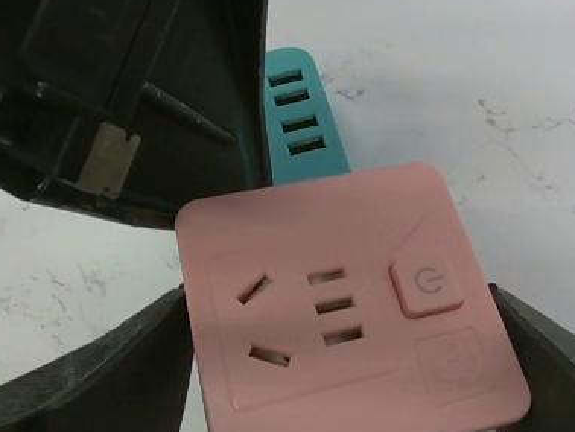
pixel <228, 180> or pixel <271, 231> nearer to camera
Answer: Pixel <271, 231>.
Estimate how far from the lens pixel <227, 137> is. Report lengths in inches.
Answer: ~5.6 in.
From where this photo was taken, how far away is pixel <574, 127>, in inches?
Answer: ~9.2 in.
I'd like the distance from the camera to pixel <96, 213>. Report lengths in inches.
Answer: ~4.1 in.
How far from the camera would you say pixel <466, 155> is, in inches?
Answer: ~9.2 in.
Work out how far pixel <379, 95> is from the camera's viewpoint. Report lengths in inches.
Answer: ~9.9 in.
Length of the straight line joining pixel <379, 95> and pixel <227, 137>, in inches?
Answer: ~5.0 in.
